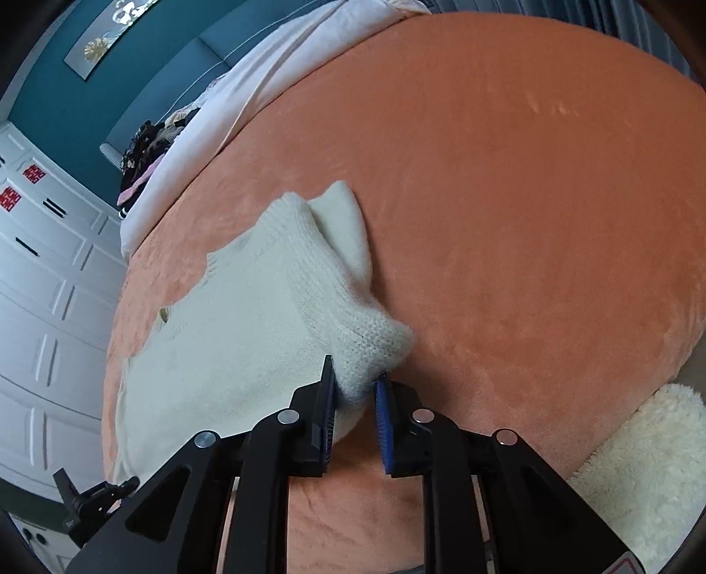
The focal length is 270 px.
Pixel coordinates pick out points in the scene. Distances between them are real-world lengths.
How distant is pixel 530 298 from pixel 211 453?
172 mm

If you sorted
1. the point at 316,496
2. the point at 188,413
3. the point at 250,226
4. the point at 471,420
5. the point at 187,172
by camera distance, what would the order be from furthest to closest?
the point at 187,172 > the point at 250,226 > the point at 188,413 > the point at 316,496 > the point at 471,420

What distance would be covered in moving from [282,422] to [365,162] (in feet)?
0.89

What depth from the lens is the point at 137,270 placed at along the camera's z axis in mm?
700

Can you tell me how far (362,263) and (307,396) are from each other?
4.75 inches

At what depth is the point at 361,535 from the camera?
0.12 metres

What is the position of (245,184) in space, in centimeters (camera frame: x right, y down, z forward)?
(-18.8, -20.0, 42.6)

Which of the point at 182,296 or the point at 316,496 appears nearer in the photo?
the point at 316,496

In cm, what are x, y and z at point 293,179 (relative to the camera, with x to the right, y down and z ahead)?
(-7.9, -16.0, 33.5)

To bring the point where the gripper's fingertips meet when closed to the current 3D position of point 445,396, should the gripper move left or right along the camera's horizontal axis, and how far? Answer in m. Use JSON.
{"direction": "right", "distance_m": 0.050}

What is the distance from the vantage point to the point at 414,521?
0.12m

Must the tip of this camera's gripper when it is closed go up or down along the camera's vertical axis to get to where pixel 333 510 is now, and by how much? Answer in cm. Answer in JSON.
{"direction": "down", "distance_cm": 10.3}

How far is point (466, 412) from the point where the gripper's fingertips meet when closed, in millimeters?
65

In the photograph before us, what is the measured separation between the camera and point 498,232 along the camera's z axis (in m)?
0.17

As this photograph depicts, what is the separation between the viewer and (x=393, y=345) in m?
0.12

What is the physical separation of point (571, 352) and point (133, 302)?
0.86 m

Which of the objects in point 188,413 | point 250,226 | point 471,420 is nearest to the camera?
point 471,420

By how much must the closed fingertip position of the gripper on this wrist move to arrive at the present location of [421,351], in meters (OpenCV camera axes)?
(0.040, -0.005, 0.032)

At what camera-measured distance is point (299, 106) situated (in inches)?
20.68

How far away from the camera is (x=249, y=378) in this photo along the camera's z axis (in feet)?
0.66

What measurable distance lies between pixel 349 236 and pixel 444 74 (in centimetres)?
32.8

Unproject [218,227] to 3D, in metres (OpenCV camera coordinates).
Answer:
(-0.220, -0.117, 0.401)

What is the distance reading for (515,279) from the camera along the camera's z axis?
150mm

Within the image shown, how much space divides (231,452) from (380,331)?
0.263ft

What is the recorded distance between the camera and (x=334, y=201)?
249mm

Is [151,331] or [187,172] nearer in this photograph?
[151,331]
